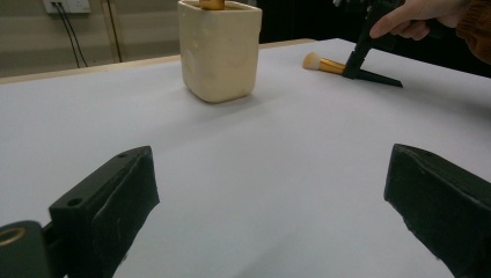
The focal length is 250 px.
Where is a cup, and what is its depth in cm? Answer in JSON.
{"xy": [218, 52], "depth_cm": 28.0}
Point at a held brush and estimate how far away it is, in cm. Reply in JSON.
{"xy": [321, 63], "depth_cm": 45.5}
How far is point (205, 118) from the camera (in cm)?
29.2
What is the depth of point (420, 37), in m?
0.38
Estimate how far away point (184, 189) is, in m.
0.20
